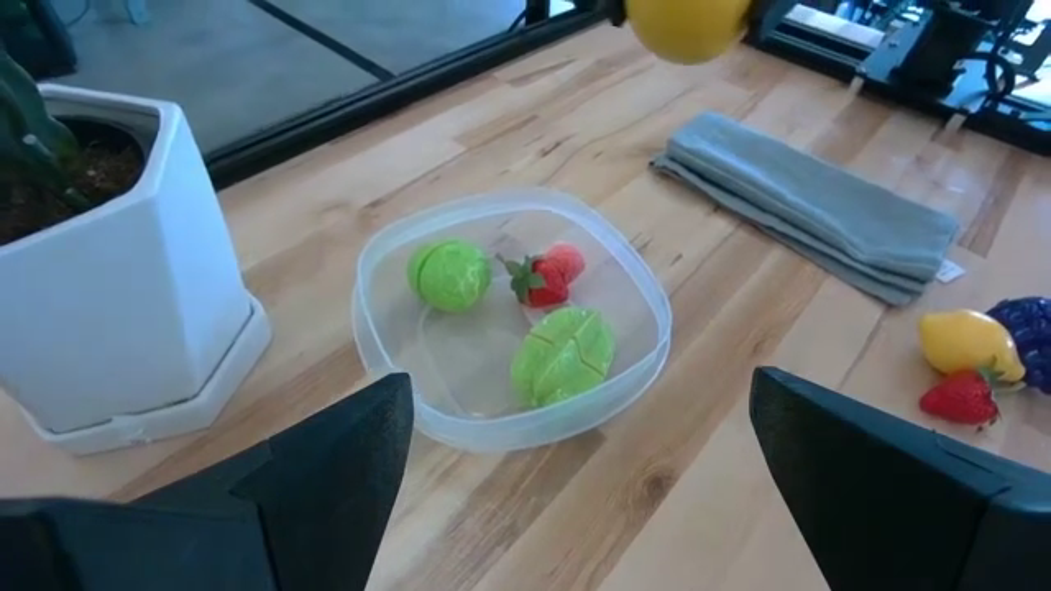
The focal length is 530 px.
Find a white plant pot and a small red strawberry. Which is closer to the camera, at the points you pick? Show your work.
White plant pot: pixel (137, 327), depth ≈ 24.0 cm
Small red strawberry: pixel (958, 401), depth ≈ 31.6 cm
Depths: 24.0 < 31.6
Closer: white plant pot
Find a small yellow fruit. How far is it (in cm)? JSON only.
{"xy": [964, 342], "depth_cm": 32.7}
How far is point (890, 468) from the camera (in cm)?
6.9
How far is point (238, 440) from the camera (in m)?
0.294
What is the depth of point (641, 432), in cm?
31.1
